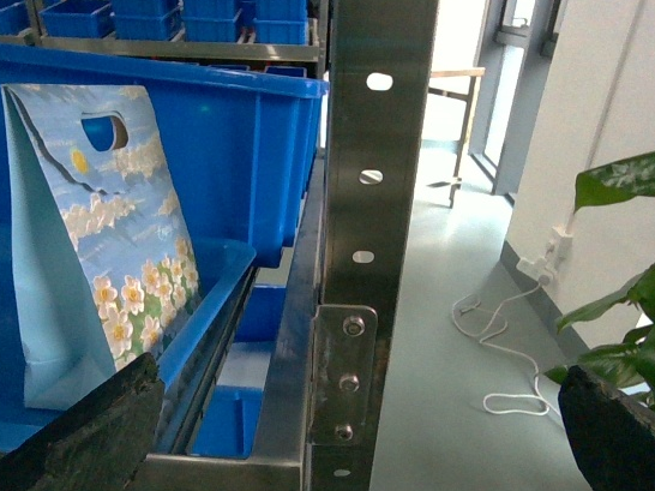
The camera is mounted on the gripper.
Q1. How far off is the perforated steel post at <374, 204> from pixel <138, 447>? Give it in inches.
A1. 8 in.

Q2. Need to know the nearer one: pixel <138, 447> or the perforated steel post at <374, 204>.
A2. Pixel <138, 447>.

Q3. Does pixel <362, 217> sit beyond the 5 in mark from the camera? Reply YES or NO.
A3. YES.

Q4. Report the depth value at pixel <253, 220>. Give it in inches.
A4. 17 in.

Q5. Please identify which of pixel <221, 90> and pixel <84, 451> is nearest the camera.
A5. Pixel <84, 451>.

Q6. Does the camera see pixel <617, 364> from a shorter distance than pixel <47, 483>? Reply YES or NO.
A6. NO.

